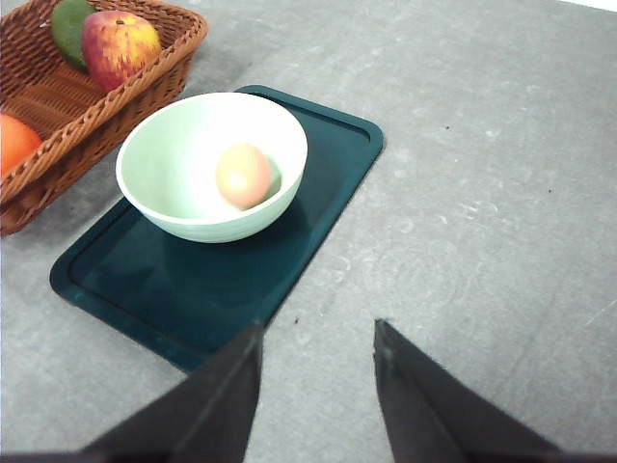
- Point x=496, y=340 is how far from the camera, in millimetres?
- about 290 millimetres
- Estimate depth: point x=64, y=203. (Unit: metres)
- about 0.367 metres
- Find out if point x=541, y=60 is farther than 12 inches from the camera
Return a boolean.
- true
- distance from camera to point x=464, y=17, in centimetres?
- about 53.1 centimetres
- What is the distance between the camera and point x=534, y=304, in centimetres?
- about 30.5 centimetres
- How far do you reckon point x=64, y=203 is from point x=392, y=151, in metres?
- about 0.286 metres
